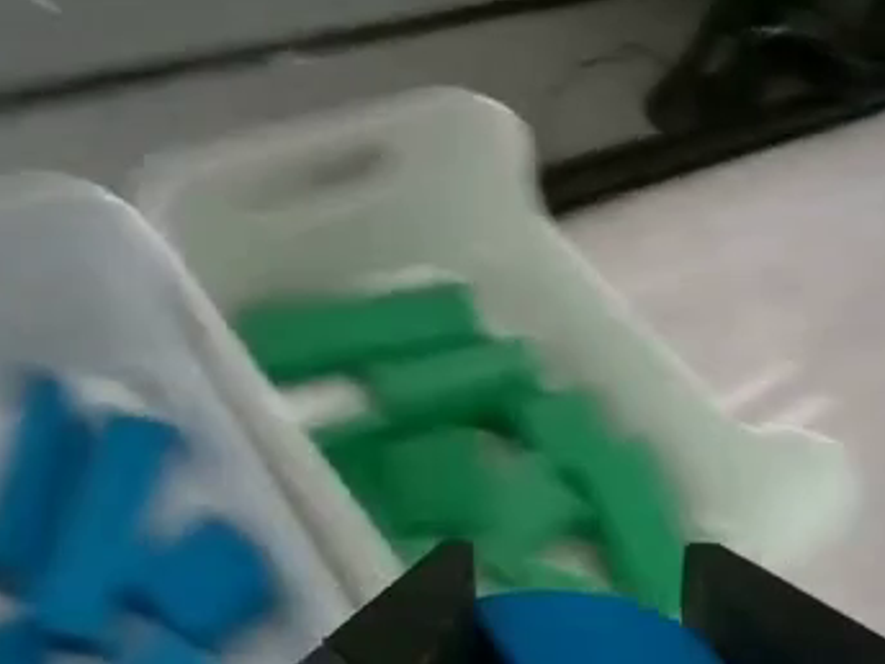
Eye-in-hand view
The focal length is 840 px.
<question>Does the small blue block seen at (207, 575) surpass 1 cm in width? Reply YES or NO.</question>
<answer>YES</answer>
<question>What's the depth of the blue half-round block seen at (81, 590) in this frame?</question>
<answer>23.0 cm</answer>
<question>What distance separates the small blue block seen at (207, 575) from the camera?</question>
<answer>23.4 cm</answer>
<question>would the blue half-round block seen at (81, 590) be more than 4 cm across
Reply YES or NO.</question>
<answer>NO</answer>
